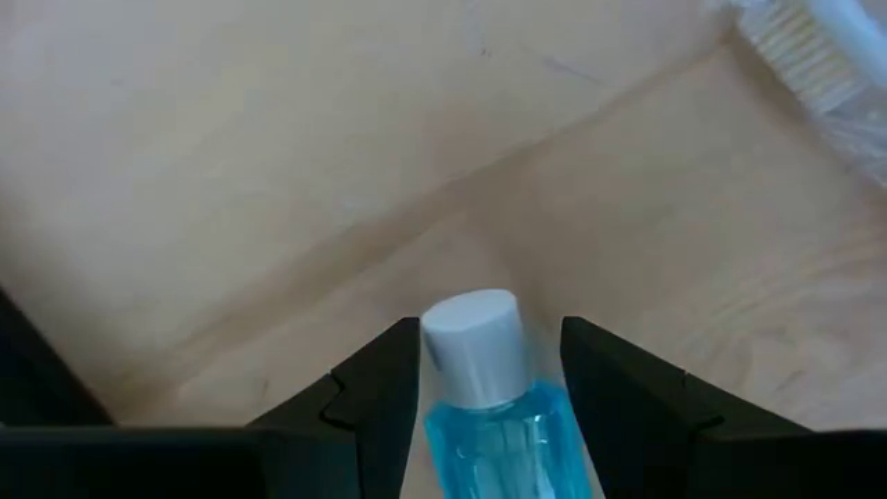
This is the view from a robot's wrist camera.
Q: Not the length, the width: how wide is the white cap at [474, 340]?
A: Approx. 22mm.
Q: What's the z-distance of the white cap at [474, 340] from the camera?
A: Approx. 102mm.
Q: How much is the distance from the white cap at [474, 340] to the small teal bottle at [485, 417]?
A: Approx. 21mm.
